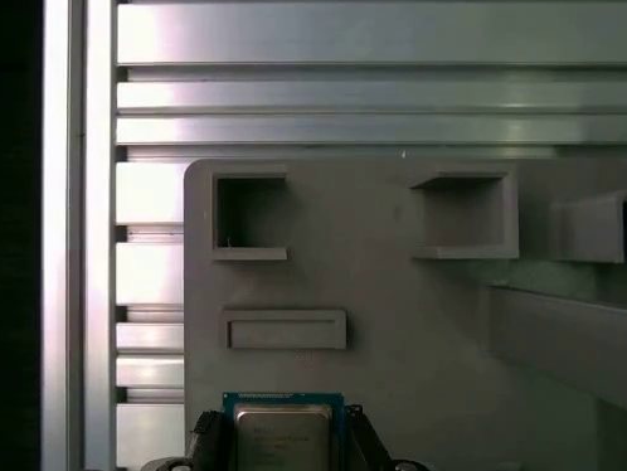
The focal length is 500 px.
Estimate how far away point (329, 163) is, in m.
0.239
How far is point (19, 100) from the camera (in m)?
1.107
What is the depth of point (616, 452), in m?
0.236
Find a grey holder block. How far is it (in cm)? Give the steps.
Location: (611, 228)
Edges: (604, 194), (604, 262)
Apparent size = 262 − 194 = 68 px
Real size ≈ 2.8 cm
Depth = focal length × real size / apparent size = 500 × 2.8 / 68 = 20.6 cm
